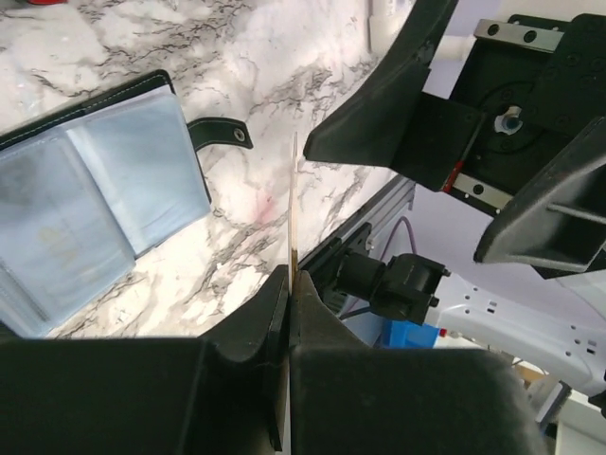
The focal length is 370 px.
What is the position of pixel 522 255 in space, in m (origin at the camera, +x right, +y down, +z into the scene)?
(0.082, 0.009, 0.139)

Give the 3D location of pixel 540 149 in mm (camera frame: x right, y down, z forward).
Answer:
(120, -42, 187)

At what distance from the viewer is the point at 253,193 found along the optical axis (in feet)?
1.130

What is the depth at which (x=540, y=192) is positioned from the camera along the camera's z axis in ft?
0.414

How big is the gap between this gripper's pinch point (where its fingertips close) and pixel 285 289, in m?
0.033

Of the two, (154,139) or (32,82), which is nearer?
(32,82)

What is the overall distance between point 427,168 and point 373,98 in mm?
56

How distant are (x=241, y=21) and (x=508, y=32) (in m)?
0.182

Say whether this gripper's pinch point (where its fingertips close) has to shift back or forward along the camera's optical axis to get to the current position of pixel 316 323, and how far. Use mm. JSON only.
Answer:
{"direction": "back", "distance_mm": 61}

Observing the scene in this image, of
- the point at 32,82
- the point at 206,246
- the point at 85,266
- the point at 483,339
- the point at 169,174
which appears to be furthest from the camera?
the point at 483,339

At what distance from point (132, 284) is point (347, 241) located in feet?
1.144

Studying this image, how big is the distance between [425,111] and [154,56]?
0.548ft

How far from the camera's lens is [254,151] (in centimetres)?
32.8

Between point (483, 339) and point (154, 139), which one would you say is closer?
point (154, 139)

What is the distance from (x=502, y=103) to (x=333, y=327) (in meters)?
0.175

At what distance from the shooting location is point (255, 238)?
368 millimetres

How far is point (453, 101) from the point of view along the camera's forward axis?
8.08 inches

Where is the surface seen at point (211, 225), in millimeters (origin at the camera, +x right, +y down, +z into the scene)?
(-78, -6, 309)

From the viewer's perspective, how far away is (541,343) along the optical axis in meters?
0.405

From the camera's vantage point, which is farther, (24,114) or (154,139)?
(154,139)

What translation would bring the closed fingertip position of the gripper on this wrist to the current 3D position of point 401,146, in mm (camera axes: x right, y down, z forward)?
(66, -71, 79)

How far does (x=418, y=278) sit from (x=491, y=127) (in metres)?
0.307

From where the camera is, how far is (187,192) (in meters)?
0.256

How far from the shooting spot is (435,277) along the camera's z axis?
48.2 cm

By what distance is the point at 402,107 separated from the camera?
20.9 cm

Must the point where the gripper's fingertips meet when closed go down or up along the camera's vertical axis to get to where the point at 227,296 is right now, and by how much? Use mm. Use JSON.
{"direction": "down", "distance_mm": 43}

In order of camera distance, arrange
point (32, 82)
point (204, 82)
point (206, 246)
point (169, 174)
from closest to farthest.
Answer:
point (32, 82)
point (169, 174)
point (204, 82)
point (206, 246)
